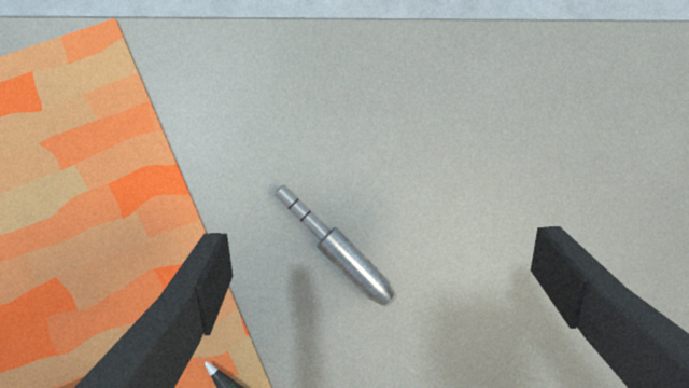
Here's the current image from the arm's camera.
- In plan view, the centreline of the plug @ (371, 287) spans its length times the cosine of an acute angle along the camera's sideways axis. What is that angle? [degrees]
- roughly 45 deg
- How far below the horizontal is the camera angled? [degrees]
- roughly 82 deg
